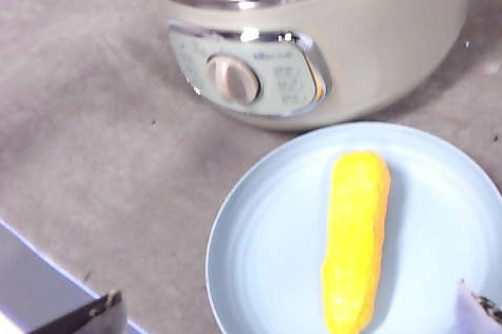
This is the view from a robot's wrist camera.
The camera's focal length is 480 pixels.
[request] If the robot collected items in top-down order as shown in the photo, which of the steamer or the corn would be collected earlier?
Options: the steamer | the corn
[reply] the steamer
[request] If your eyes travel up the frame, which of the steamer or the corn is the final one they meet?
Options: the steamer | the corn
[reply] the steamer
